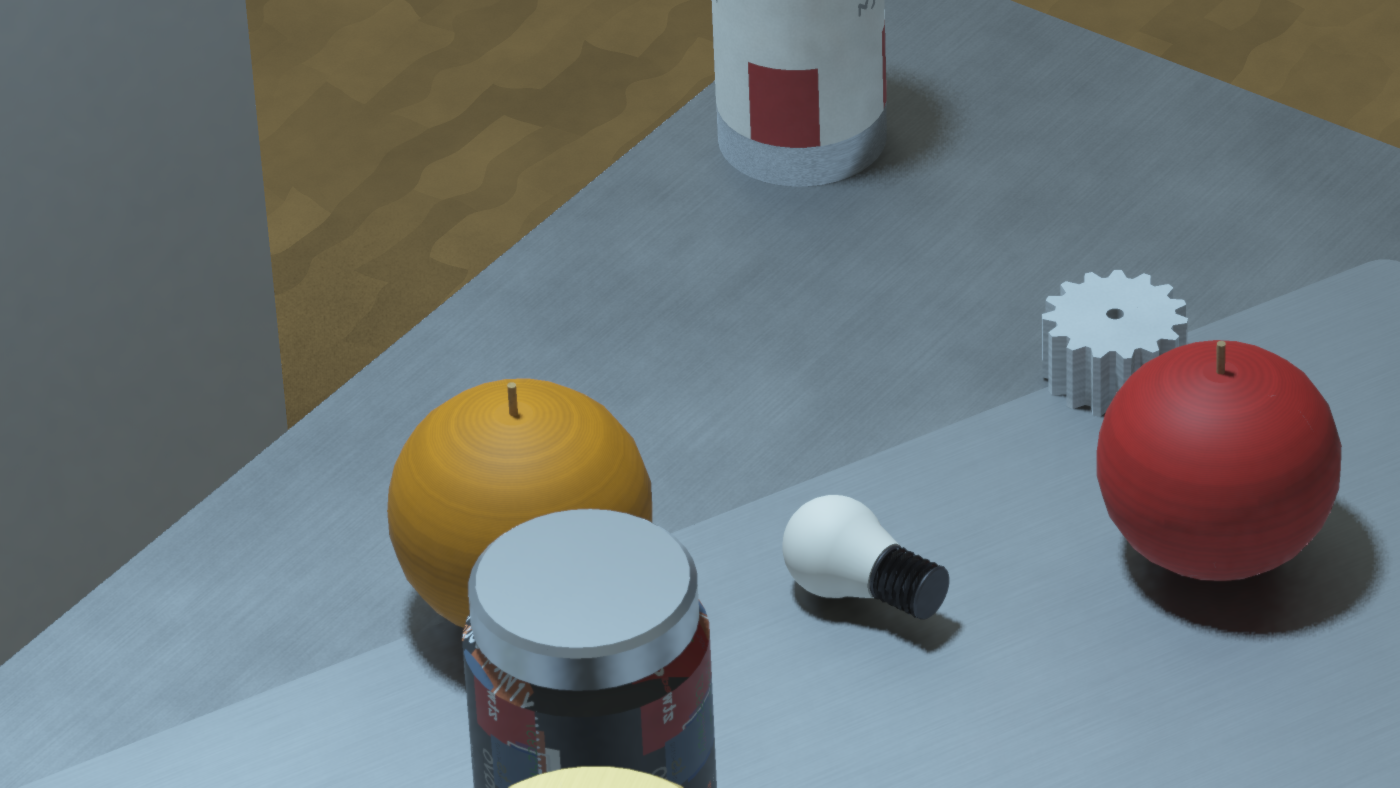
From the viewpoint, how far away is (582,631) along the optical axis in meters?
1.619

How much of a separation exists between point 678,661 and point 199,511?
249 mm

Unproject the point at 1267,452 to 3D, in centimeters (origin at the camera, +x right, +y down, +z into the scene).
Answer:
(16.0, 1.6, 175.1)

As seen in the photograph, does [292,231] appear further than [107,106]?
Yes

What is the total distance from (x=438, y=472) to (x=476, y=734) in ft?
0.380

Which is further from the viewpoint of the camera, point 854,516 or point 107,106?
point 107,106

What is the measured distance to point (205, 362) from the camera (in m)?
2.352

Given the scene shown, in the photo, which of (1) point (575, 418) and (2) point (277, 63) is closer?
(1) point (575, 418)

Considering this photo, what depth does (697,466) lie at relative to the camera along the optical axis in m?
1.843

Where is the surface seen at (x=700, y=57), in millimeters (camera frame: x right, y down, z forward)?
(0, -178, 3285)

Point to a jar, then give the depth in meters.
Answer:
[588, 653], 1.614 meters

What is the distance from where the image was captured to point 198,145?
2297 millimetres

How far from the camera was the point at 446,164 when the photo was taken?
3219 millimetres

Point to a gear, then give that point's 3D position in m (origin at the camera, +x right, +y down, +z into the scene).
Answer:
(1107,335), at (0.121, -0.017, 1.847)

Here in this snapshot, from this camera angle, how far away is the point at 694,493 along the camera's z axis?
1833mm

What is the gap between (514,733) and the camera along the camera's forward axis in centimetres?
163.5

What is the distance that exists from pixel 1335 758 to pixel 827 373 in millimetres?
228

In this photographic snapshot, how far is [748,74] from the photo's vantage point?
6.332ft

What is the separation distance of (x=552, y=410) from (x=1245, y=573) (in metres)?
0.203
